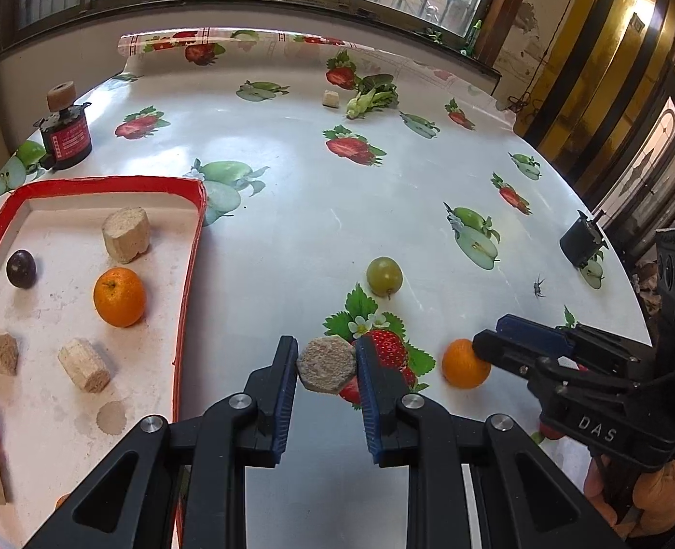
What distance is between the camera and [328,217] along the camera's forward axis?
9.94 inches

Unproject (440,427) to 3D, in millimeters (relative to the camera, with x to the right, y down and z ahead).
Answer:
(28, 41, 69)

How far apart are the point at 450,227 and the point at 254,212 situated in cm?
19.7

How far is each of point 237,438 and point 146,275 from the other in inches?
6.03

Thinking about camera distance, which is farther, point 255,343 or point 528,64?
point 528,64

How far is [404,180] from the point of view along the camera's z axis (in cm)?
32.1

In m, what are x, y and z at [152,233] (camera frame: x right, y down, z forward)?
(-0.140, -0.030, 0.192)

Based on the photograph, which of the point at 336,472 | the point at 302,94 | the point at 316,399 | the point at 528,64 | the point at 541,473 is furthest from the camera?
the point at 528,64

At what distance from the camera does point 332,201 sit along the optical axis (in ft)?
0.87

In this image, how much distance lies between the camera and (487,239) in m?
0.30

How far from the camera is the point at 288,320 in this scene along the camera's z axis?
0.19 metres

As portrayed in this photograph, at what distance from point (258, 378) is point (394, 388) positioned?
0.148 feet

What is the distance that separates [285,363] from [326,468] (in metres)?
0.09

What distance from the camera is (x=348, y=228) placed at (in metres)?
0.25

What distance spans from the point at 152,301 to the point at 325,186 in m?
0.19

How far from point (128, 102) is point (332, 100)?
313 mm

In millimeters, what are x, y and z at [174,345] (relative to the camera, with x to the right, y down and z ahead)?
(-96, 43, 154)

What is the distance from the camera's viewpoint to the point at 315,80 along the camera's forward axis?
452 mm

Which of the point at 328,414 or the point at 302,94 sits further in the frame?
the point at 302,94

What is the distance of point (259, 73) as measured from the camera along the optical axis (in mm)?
424

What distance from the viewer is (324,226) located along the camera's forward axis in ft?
0.80

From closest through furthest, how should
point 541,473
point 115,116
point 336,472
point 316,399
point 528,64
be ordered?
1. point 541,473
2. point 336,472
3. point 316,399
4. point 115,116
5. point 528,64

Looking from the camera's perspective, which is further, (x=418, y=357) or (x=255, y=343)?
(x=418, y=357)
